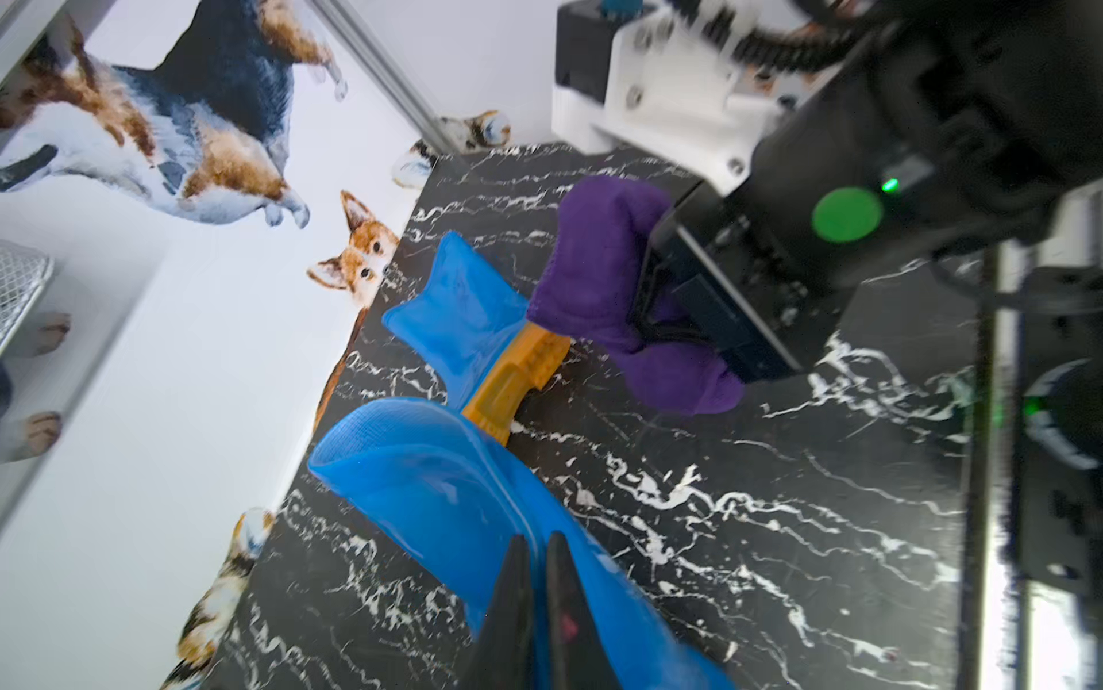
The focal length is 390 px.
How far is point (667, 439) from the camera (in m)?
0.355
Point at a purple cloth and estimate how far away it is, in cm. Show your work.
Location: (679, 377)
Opposite edges: (571, 190), (657, 407)
Span in the image = sqrt((657 - 571)^2 + (407 - 190)^2) = 233 px
Actual span: about 12.4 cm
Distance from the camera = focal length * actual span / span in the image = 390 * 12.4 / 233 = 20.8 cm
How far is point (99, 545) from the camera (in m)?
0.449
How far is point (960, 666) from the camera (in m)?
0.234
